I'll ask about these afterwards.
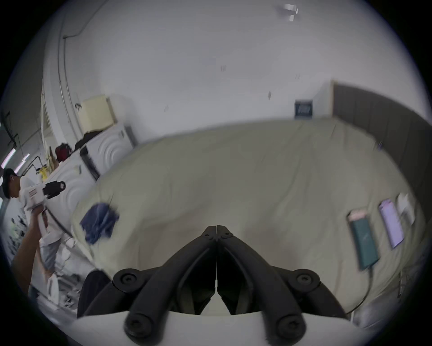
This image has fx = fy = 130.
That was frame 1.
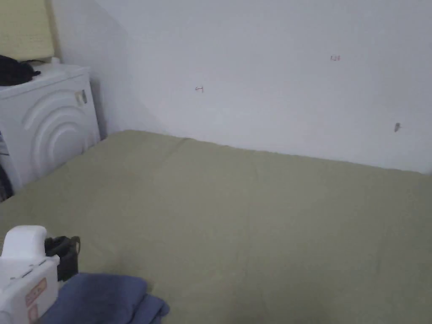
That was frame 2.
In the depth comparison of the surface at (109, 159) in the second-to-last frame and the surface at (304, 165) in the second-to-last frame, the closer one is the surface at (304, 165) in the second-to-last frame.
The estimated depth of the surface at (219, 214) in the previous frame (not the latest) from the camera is 34.6 cm.
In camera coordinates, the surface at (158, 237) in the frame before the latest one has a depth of 31.9 cm.
